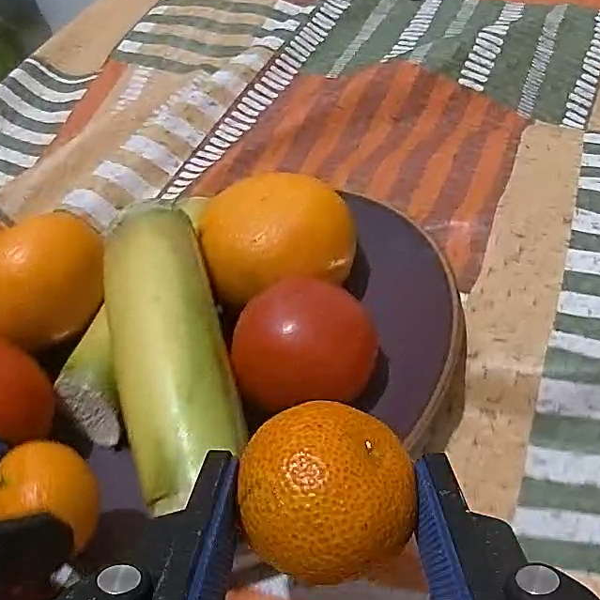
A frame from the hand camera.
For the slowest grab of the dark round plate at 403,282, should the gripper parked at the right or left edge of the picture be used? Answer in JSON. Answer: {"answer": "left"}
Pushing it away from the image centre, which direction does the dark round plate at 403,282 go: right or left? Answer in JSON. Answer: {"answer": "right"}
